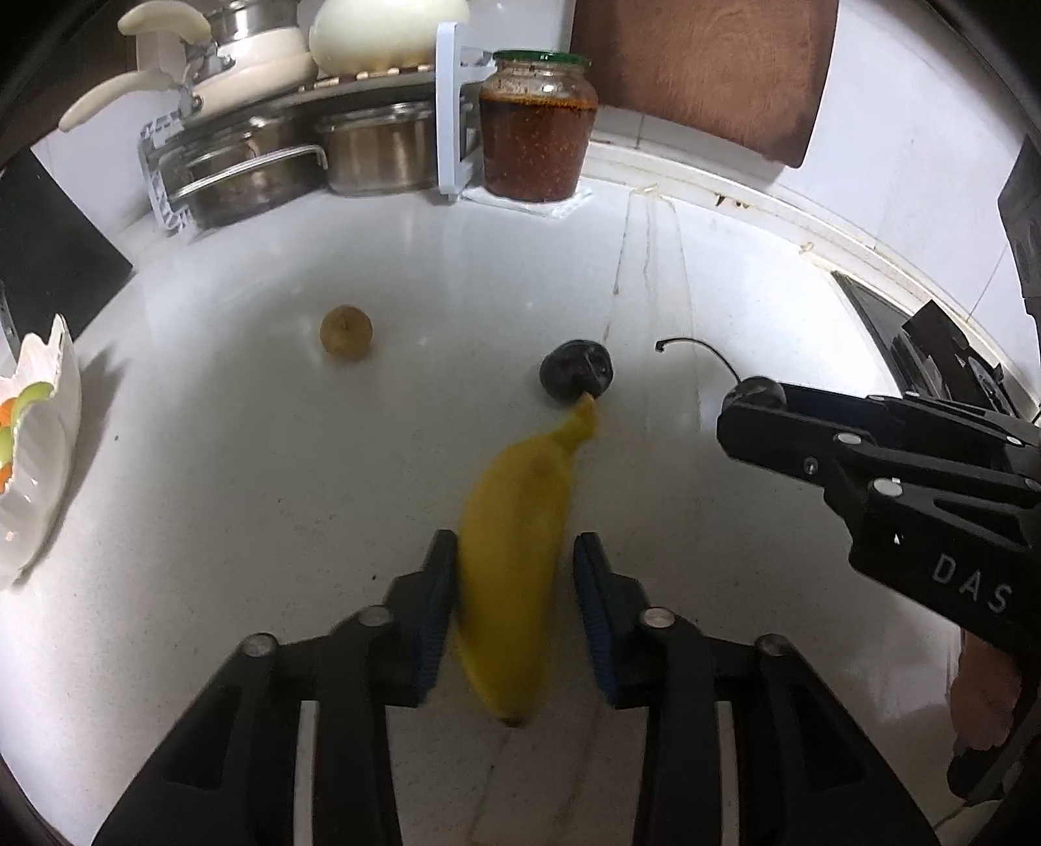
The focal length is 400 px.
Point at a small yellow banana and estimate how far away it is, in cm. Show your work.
Location: (511, 530)
Edge pixels: (459, 541), (557, 561)
Size in pixels = √((557 - 459)² + (561 - 541)²) = 100 px
Physical size ≈ 2.8 cm
Depth = focal length × physical size / size in pixels = 400 × 2.8 / 100 = 11.2 cm
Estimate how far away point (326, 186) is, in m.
0.350
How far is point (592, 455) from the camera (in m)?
0.154
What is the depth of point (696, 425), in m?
0.167
